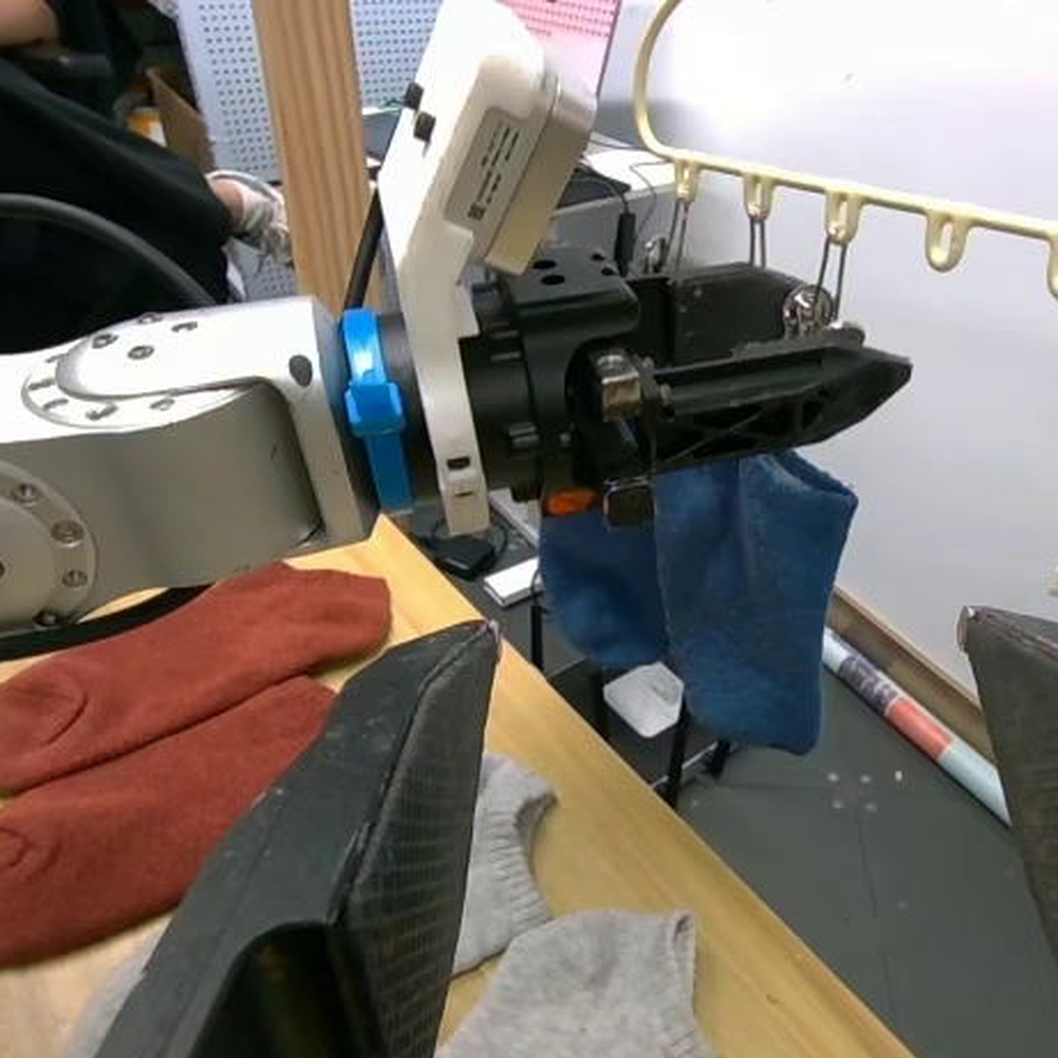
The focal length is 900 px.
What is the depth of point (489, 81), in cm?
16.1
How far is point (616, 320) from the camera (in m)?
0.207
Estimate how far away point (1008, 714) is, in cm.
9.7
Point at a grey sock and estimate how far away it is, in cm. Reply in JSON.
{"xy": [506, 905], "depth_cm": 32.0}
